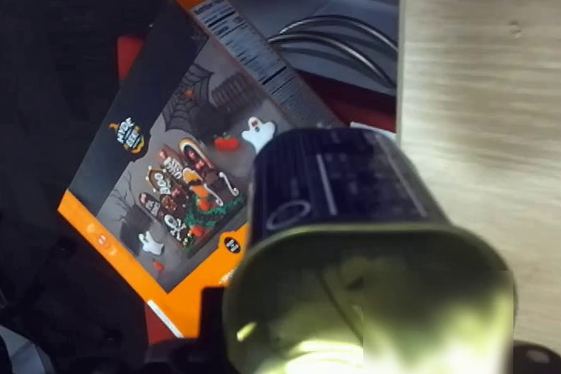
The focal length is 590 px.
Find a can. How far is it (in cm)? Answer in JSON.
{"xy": [370, 310], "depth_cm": 12.7}
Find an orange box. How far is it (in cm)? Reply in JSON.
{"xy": [215, 94], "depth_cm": 46.3}
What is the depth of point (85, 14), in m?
1.307
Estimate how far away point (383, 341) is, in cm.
12.8
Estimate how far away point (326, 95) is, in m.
0.459
